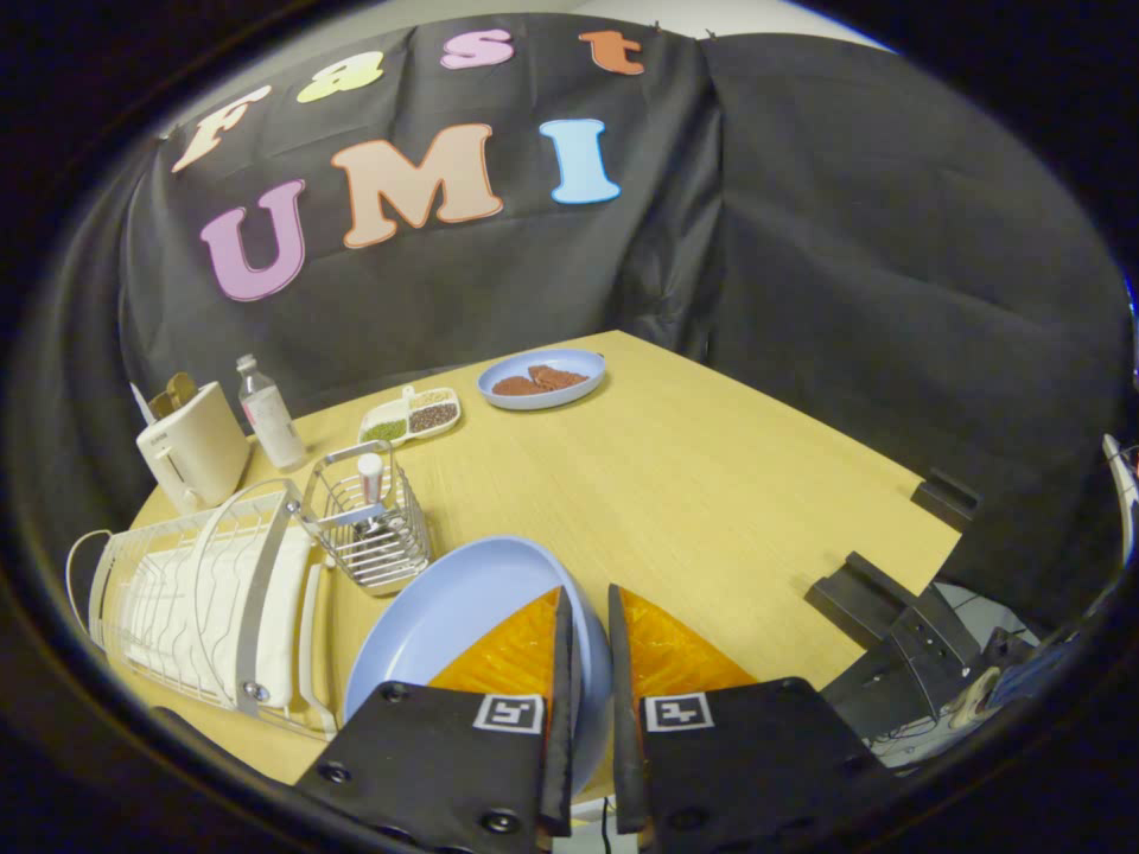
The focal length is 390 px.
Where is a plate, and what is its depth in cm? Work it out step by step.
Position in the image: (583, 363)
Edges: (478, 388), (606, 370)
Apparent size = sqrt((606 - 478)^2 + (388 - 370)^2) = 129 px
Physical size: about 20.6 cm
Distance = focal length * physical size / apparent size = 390 * 20.6 / 129 = 62.3 cm
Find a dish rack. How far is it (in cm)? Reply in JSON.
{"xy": [382, 535], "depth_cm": 25.9}
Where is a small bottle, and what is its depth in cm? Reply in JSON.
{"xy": [261, 399], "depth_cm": 38.6}
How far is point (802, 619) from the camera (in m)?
0.22
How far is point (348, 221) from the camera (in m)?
0.58
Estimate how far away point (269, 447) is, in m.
0.42
